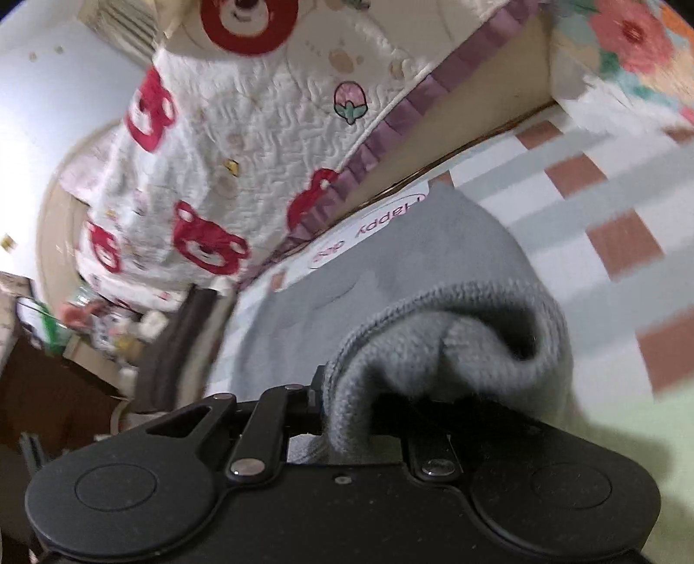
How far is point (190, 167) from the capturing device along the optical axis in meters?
0.610

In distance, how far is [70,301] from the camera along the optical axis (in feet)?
2.947

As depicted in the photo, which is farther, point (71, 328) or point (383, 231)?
point (71, 328)

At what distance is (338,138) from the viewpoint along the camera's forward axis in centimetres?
53.2

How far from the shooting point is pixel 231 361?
26.21 inches

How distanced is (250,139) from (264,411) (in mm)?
602

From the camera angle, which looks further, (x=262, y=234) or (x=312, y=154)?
(x=262, y=234)

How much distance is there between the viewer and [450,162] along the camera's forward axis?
525 mm

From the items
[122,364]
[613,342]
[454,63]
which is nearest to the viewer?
[613,342]

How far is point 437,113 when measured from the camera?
0.461 meters

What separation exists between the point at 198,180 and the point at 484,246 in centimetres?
60.4

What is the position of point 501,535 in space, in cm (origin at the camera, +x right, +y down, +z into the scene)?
(2.6, 3.8, 3.7)

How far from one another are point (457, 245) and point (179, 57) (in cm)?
60.8

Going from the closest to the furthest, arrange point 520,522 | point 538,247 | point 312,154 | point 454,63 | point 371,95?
1. point 520,522
2. point 538,247
3. point 454,63
4. point 371,95
5. point 312,154

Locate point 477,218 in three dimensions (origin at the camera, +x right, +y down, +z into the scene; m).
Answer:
(0.176, -0.106, 0.389)

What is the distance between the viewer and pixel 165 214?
72.8 cm

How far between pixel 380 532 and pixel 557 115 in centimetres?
60.0

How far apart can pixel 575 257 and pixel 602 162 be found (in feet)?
0.542

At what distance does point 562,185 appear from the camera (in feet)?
1.052

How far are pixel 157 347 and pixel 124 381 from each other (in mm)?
332

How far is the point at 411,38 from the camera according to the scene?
0.363 meters

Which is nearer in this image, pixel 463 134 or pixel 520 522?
pixel 520 522

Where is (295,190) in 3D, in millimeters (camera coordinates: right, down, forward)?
(-99, -225, 635)
